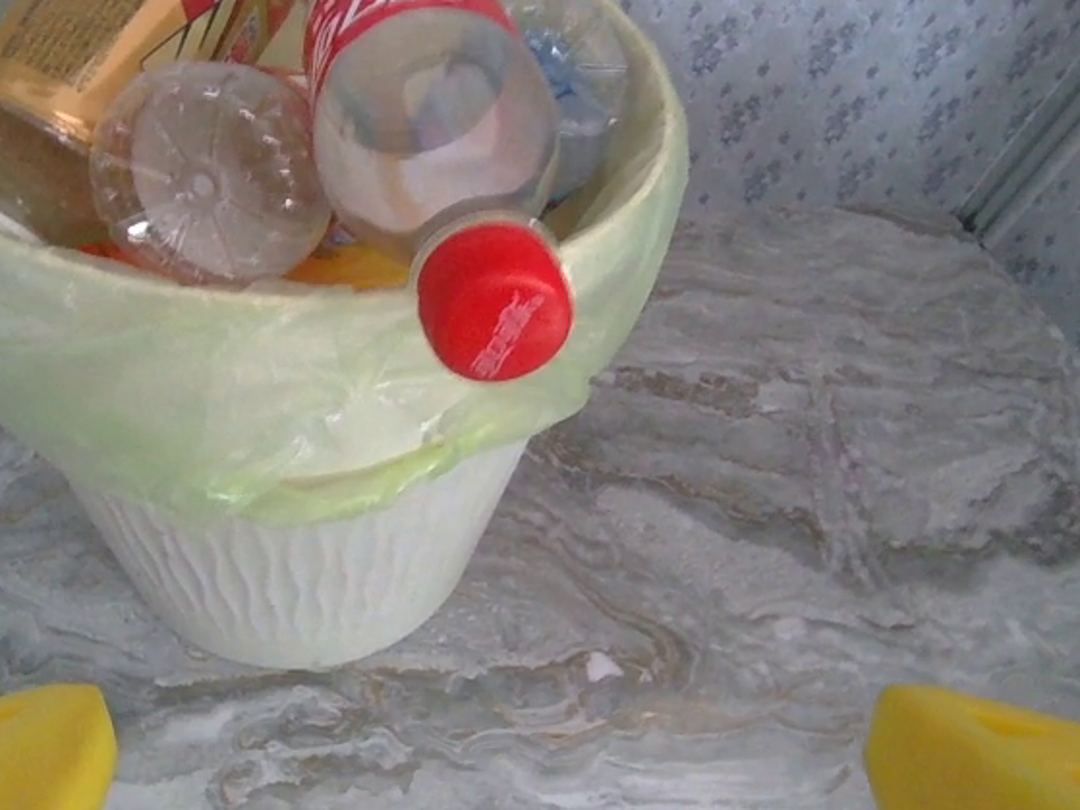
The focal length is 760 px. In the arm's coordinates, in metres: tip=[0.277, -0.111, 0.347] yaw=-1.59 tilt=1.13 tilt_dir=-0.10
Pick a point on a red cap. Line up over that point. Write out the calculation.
Red cap: at (491, 304)
Going straight down, the gripper lands: below the picture
Offset right in the picture ≈ 0.000 m
Offset up in the picture ≈ 0.079 m
Picture right, in the arm's axes = (cos(yaw), sin(yaw)) = (cos(-1.59), sin(-1.59)) = (-0.019, -1.000)
Picture up, in the arm's axes = (-sin(yaw), cos(yaw)) = (1.000, -0.019)
Move = offset right × picture right + offset up × picture up = 0.000 × (-0.019, -1.000) + 0.079 × (1.000, -0.019) = (0.079, -0.002) m
New position = tip + move = (0.277, -0.111) + (0.079, -0.002) = (0.356, -0.113) m
Distance to move = √(0.079² + (-0.002)²) = 0.079 m
Lined up to begin with (within 0.02 m)? 0.079 ≥ 0.02, so no
